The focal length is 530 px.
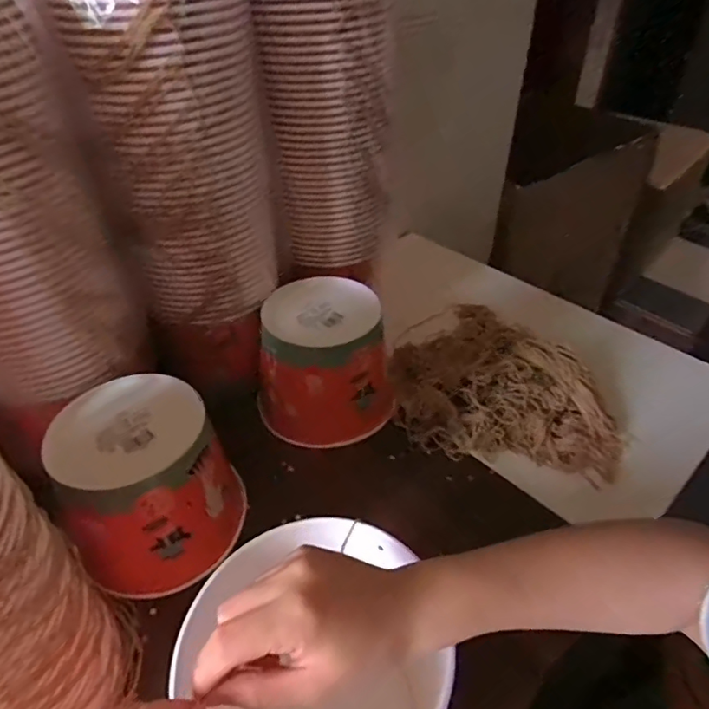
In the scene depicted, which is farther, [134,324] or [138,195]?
[134,324]

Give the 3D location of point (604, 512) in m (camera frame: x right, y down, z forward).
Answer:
(0.259, 0.164, 0.548)

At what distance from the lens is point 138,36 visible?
386mm

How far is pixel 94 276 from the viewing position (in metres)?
0.462

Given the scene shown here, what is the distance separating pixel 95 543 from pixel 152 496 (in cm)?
7.3

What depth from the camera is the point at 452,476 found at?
57.8cm

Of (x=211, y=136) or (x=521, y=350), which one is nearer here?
(x=211, y=136)

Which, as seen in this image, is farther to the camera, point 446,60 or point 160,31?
point 446,60

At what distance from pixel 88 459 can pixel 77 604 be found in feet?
0.368

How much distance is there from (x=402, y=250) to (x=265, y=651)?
2.928ft

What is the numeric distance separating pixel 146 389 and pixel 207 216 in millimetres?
171

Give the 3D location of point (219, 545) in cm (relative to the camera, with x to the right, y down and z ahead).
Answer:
(-12.6, 17.9, 49.5)

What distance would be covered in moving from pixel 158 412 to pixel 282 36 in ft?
1.185

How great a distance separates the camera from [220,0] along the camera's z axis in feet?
1.340

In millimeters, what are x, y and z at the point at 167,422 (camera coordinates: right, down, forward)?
(-165, 60, 466)

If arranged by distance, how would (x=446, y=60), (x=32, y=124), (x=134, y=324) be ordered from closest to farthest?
1. (x=32, y=124)
2. (x=134, y=324)
3. (x=446, y=60)

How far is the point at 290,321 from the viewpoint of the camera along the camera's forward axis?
0.566 meters

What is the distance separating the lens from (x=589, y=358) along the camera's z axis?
3.053 ft

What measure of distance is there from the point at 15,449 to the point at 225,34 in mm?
393

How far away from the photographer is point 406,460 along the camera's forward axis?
0.588m

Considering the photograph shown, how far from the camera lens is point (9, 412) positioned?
45.0 cm

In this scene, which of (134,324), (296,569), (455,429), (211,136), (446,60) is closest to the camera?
(296,569)

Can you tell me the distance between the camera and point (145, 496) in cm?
41.7
